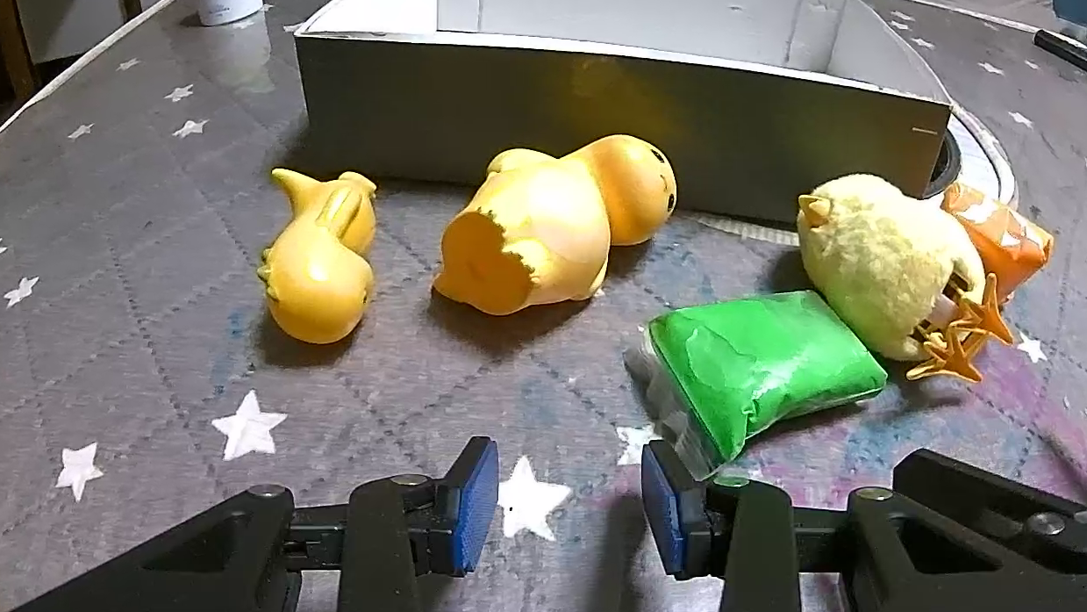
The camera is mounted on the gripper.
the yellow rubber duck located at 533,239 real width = 0.051 meters
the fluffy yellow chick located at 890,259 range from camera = 0.190 meters
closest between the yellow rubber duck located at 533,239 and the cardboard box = The yellow rubber duck
